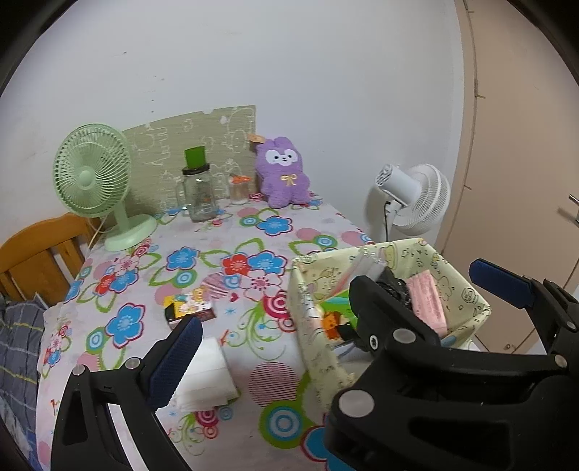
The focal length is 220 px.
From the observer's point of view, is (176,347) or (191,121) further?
(191,121)

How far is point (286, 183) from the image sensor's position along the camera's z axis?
55.8 centimetres

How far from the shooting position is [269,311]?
0.305 m

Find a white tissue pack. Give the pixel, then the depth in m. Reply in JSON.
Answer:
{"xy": [208, 373], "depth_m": 0.204}

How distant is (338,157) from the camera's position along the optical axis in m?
0.716

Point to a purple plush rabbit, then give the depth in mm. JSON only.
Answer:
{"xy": [282, 172], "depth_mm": 557}

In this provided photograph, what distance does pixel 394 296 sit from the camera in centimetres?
22.7

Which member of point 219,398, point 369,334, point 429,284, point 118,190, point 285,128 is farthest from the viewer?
point 285,128

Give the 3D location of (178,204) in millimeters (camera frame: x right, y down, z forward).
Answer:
(-348, -151, 612)

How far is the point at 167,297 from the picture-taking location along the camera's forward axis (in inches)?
11.26

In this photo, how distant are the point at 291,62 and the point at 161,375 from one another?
73.9cm

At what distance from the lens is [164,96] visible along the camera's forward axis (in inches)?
16.51

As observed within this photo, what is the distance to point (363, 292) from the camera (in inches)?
3.53

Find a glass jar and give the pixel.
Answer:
[199,195]

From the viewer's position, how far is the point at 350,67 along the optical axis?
53.2cm

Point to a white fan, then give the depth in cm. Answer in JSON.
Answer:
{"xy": [415, 197], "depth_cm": 67.6}

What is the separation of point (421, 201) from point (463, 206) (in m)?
0.541

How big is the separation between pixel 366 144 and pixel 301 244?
537 mm

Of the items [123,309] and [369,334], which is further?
[123,309]

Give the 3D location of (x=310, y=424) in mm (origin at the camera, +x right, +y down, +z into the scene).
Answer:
(19, 173, 177)

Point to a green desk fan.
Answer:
[92,180]

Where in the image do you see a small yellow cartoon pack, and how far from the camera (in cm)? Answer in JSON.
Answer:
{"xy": [190, 304], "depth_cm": 28.0}

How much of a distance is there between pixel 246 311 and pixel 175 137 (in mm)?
523
